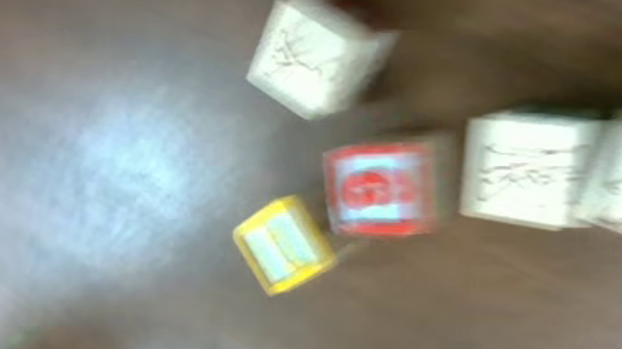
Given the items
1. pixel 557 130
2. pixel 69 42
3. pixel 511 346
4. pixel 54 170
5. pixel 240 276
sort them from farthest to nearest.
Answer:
pixel 54 170, pixel 69 42, pixel 240 276, pixel 511 346, pixel 557 130

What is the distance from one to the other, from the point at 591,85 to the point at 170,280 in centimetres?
21.3

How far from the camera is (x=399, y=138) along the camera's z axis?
201 millimetres

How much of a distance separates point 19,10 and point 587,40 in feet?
0.907

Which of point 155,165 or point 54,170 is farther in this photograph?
point 54,170

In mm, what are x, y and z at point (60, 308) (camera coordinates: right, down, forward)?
(-152, 82, 334)

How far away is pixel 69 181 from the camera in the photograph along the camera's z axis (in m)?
0.304

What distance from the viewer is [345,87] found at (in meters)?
0.186

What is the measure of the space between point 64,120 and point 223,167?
106 millimetres

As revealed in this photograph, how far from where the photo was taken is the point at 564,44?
0.167 m

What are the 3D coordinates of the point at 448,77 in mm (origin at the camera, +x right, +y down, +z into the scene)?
(48, -34, 187)

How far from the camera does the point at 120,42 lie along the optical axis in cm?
26.3

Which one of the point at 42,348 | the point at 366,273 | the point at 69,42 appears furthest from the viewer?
the point at 42,348

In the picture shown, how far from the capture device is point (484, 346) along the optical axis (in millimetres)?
200

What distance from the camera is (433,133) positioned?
19.4cm

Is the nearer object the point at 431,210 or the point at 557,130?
the point at 557,130

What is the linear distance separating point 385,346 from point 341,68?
118 millimetres

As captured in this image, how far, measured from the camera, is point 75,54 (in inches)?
11.04

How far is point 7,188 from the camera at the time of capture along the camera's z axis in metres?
0.335

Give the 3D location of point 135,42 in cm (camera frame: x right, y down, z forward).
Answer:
(-8.1, -6.1, 25.8)

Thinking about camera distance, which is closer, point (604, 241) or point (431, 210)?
point (604, 241)

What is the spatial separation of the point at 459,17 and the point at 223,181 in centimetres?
12.5

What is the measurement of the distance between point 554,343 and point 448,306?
0.132 feet
